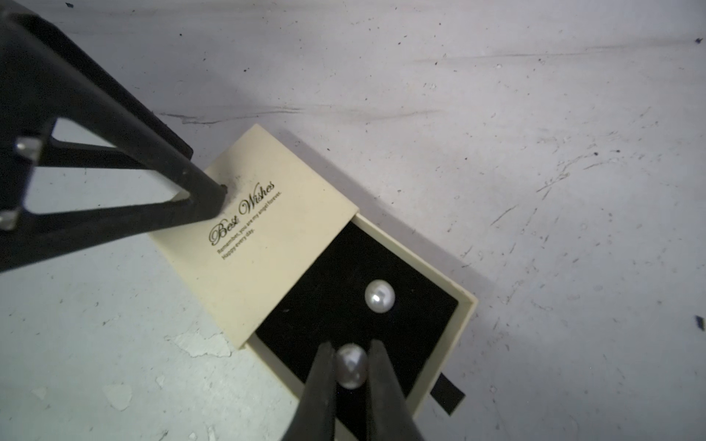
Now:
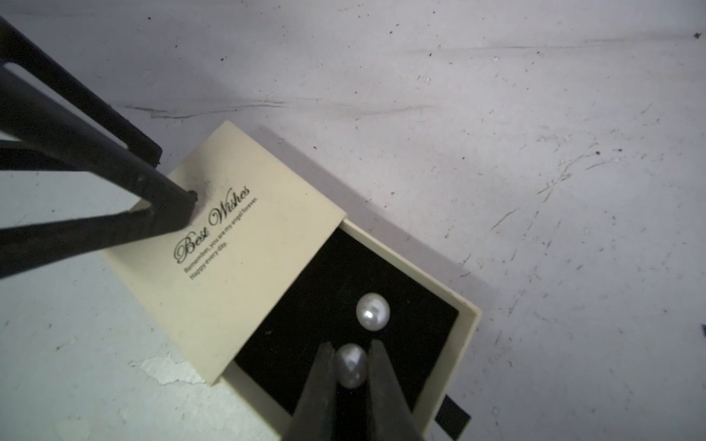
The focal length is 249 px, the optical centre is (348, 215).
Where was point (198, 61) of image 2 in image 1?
[223, 72]
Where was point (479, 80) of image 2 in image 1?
[482, 86]
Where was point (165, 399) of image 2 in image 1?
[195, 369]
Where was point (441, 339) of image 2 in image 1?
[442, 321]
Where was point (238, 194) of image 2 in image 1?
[265, 188]
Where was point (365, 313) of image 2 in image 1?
[373, 297]
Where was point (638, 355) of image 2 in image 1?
[631, 343]
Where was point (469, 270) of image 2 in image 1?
[469, 262]
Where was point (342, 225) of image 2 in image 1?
[354, 218]
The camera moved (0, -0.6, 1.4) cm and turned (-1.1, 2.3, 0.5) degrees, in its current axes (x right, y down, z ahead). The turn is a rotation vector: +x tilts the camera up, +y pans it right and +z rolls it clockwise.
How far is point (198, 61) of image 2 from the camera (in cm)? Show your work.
In image 1: (223, 72)
Lens distortion: small, but non-square pixels can throw off triangulation
Depth ~ 19.1 cm
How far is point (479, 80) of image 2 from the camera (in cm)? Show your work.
In image 1: (482, 86)
Lens distortion: small, but non-square pixels can throw off triangulation
Depth ~ 17.9 cm
